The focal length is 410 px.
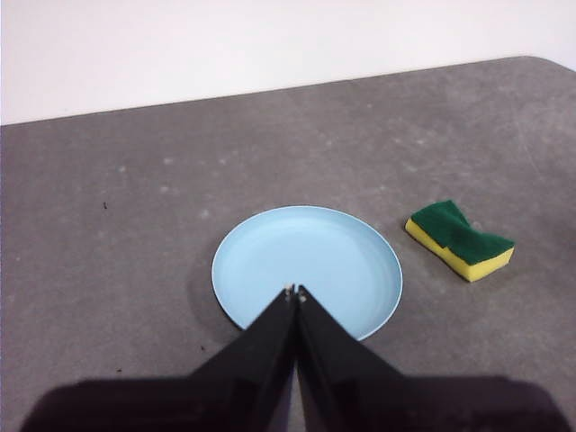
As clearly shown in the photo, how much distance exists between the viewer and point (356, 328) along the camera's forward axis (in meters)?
0.40

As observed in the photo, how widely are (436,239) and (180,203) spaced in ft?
1.08

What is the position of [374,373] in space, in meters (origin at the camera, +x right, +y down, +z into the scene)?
(0.015, 0.030, 0.079)

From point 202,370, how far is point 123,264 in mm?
416

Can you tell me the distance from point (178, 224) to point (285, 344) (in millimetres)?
439

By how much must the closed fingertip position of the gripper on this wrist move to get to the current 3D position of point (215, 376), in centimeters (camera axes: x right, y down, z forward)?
(-1.6, 0.1, -4.4)

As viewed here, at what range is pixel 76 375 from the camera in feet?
1.18

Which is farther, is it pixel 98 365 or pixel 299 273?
pixel 299 273

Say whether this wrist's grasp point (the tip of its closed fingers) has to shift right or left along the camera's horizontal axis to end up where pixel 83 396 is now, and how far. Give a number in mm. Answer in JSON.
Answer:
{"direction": "left", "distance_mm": 29}

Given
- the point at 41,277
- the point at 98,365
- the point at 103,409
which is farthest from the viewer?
the point at 41,277

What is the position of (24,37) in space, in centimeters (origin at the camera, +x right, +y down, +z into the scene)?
(-41.3, -27.5, 62.4)

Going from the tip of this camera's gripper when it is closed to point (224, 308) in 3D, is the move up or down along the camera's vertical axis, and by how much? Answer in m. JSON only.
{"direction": "down", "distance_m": 0.058}

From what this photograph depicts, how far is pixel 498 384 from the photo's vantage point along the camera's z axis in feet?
0.18

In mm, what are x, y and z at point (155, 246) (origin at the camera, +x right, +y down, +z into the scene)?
(-165, 35, 484)

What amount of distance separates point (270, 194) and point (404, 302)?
0.776 feet

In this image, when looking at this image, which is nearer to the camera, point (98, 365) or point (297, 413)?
point (297, 413)

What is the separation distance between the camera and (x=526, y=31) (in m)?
1.00

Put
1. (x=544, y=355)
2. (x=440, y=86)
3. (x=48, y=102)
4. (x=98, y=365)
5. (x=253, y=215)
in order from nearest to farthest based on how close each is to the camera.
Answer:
(x=98, y=365) < (x=544, y=355) < (x=253, y=215) < (x=48, y=102) < (x=440, y=86)

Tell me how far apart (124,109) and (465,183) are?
0.59m

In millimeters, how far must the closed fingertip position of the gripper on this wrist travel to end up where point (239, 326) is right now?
279

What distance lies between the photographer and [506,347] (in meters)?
0.40

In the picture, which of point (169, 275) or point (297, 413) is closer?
point (297, 413)

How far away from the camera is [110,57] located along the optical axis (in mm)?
687

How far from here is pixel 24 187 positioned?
22.05 inches

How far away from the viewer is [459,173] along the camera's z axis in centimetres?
62.5

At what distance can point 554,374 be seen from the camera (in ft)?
1.23

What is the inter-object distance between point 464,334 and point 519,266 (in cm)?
13.3
